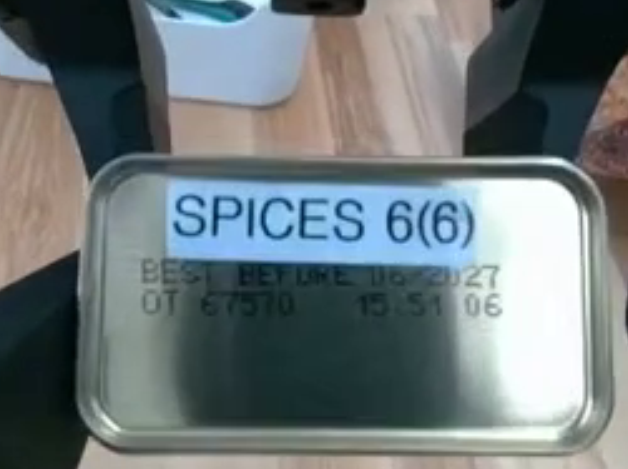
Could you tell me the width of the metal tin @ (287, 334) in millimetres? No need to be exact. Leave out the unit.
32
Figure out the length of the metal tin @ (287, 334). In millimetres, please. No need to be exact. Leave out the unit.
58
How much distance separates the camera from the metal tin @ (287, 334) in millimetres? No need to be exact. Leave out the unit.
89
